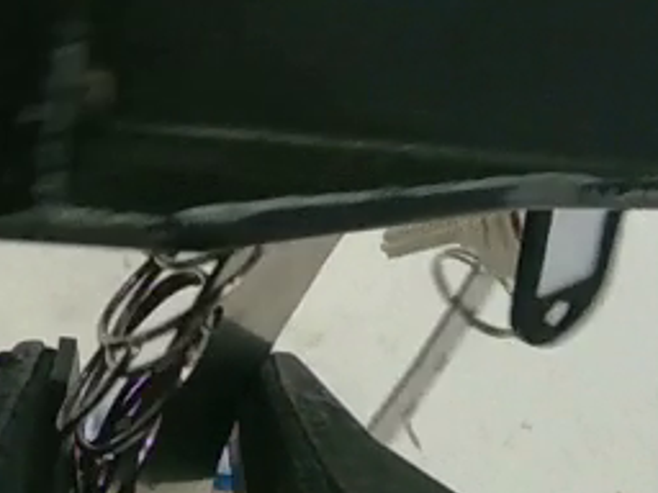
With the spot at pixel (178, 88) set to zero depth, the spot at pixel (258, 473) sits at 3.4 centimetres.
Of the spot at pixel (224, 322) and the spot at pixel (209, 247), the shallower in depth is the spot at pixel (209, 247).
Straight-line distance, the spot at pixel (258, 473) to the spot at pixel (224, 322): 1.7 centimetres.
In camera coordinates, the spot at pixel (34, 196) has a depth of 7.3 centimetres.
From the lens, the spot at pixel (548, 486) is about 44.1 centimetres away.
